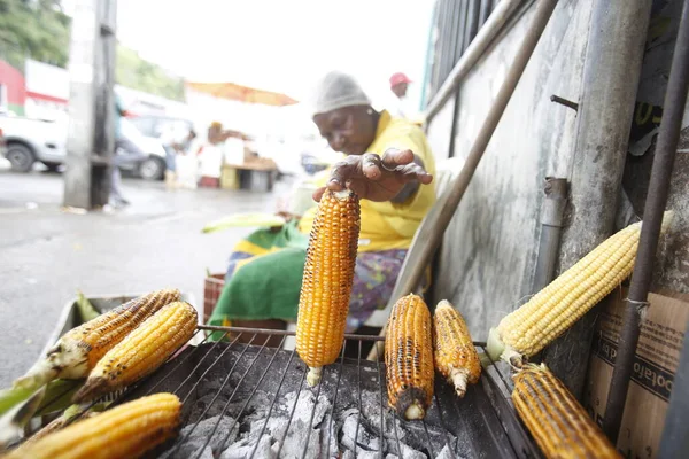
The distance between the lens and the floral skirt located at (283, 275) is 140 cm.
